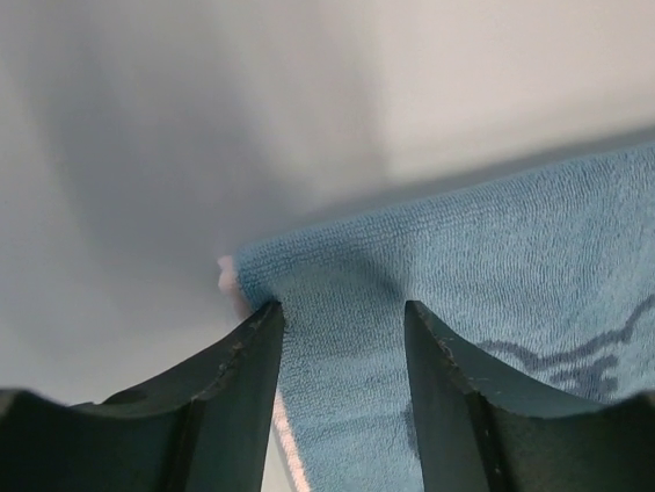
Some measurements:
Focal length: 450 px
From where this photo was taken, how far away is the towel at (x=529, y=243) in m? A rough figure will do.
0.16 m.
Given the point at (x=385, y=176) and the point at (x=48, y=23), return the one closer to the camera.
The point at (x=48, y=23).
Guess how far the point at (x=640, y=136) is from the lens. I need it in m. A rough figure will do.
0.15 m.
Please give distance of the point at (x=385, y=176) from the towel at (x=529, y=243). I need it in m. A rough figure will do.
0.06 m.
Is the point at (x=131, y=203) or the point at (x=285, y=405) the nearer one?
The point at (x=131, y=203).
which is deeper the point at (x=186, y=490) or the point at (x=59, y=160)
The point at (x=59, y=160).
